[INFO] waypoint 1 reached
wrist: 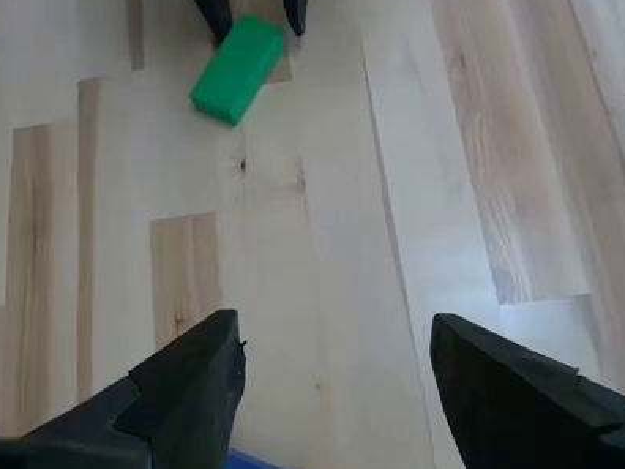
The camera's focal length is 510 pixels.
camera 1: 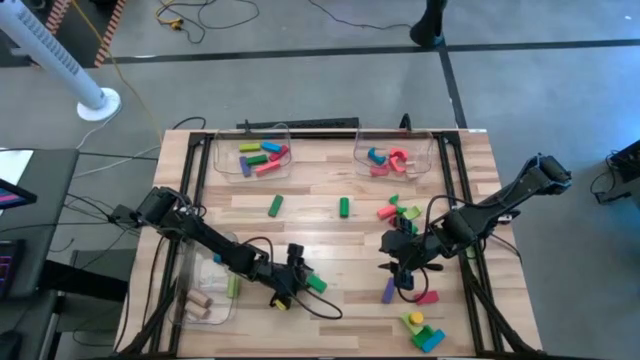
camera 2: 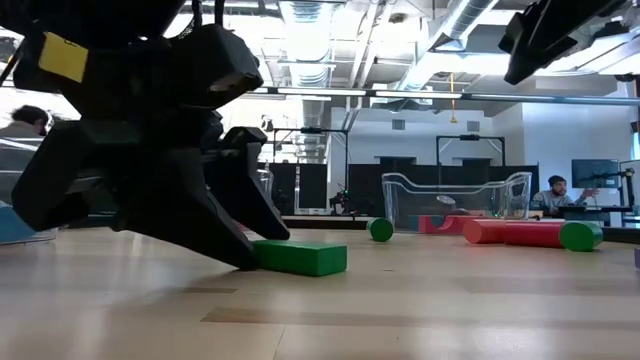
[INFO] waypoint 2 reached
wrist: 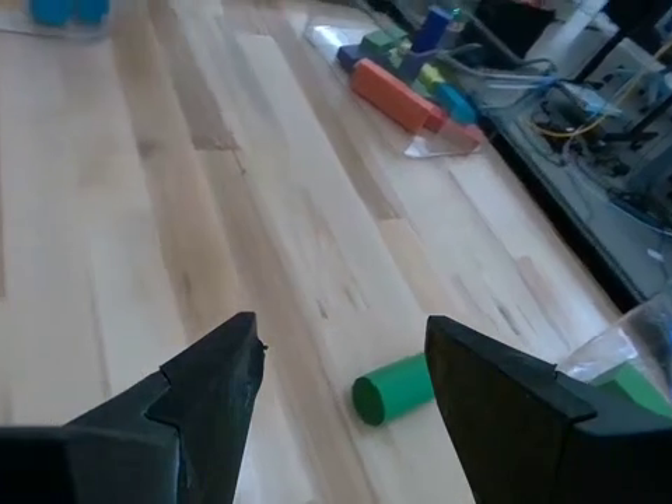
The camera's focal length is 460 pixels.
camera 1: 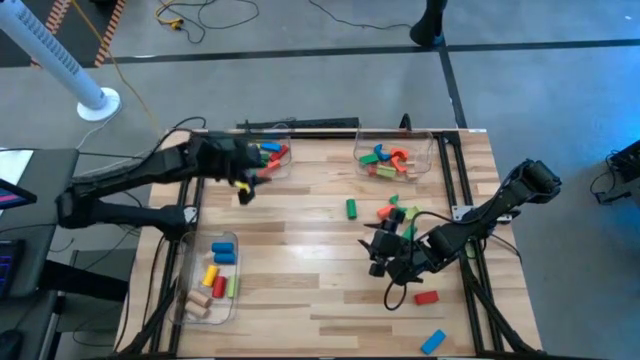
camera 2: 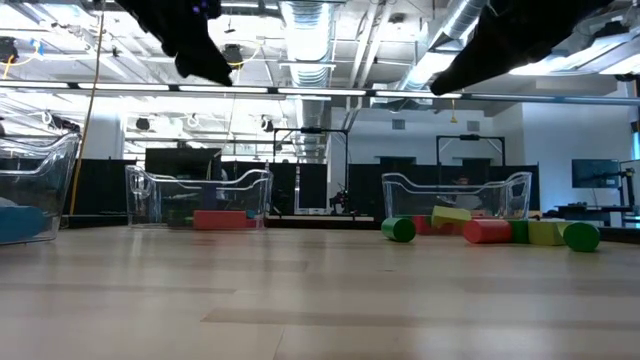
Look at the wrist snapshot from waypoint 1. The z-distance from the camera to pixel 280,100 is 30 cm.
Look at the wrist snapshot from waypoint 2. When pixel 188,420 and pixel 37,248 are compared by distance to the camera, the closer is pixel 188,420.
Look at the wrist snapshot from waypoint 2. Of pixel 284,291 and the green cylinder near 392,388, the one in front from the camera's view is the green cylinder near 392,388.
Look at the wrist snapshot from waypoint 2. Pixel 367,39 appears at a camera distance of 53 cm.
